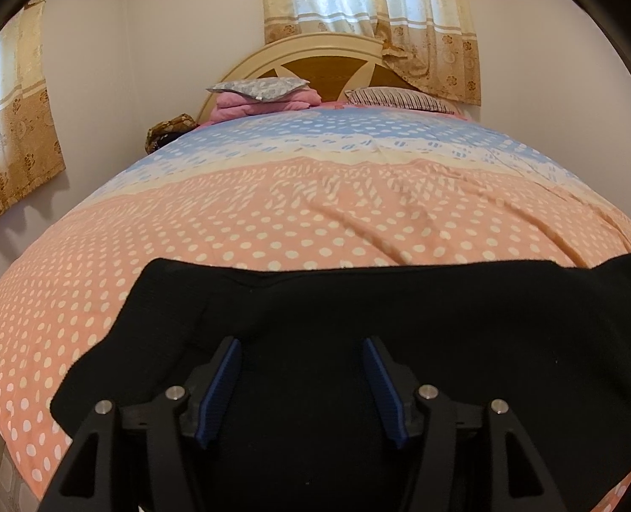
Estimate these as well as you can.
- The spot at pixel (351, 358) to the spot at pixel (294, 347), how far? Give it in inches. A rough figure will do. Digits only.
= 1
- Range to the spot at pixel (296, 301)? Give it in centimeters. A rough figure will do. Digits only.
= 12
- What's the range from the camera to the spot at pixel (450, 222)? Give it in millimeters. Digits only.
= 195
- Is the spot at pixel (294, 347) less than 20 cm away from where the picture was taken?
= yes
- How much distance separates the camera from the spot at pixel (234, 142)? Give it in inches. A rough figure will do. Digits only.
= 22
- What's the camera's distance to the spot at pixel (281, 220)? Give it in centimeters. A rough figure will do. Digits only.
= 23
